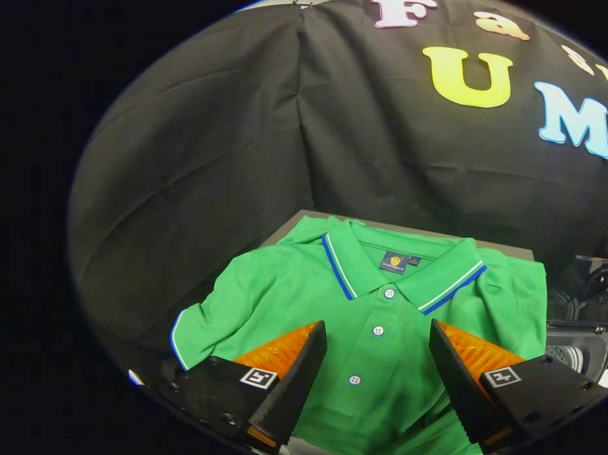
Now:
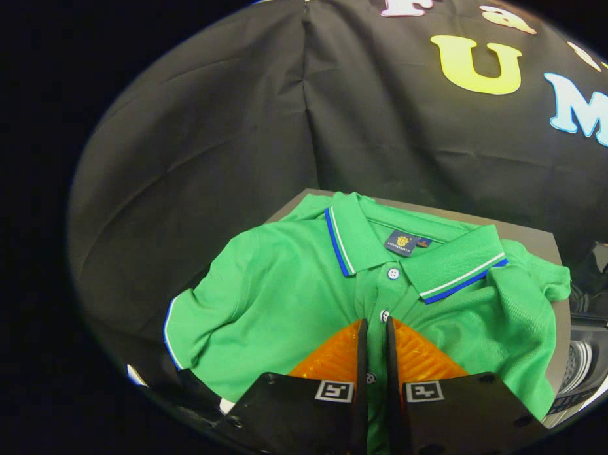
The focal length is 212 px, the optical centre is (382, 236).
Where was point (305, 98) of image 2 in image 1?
[299, 113]
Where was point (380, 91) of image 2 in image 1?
[372, 107]
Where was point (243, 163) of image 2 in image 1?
[240, 178]
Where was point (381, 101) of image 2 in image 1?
[372, 117]
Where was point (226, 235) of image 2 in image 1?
[225, 249]
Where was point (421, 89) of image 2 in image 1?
[411, 104]
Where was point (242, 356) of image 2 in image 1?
hidden
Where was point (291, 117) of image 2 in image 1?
[286, 133]
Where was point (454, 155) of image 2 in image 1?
[443, 169]
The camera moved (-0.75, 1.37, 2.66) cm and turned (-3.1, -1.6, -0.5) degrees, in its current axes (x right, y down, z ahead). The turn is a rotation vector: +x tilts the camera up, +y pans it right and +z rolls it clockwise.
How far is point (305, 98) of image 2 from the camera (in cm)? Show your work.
Match in image 1: (299, 113)
Lens distortion: too large to triangulate
Estimated depth ≈ 53.7 cm
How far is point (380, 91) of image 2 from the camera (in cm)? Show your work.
Match in image 1: (372, 107)
Lens distortion: too large to triangulate
Estimated depth ≈ 52.3 cm
